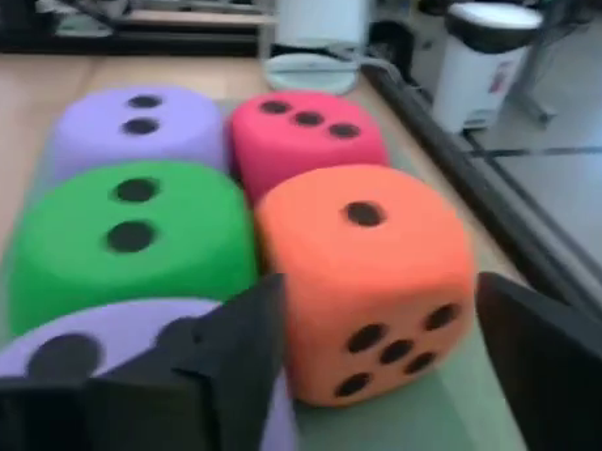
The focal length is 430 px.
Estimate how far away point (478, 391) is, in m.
0.202
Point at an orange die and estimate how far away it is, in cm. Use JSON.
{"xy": [365, 235], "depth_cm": 15.8}
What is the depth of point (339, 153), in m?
0.208
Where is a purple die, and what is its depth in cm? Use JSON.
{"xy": [132, 123], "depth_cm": 20.1}
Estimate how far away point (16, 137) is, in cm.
32.4
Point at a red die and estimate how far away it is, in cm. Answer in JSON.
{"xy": [301, 131], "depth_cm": 21.5}
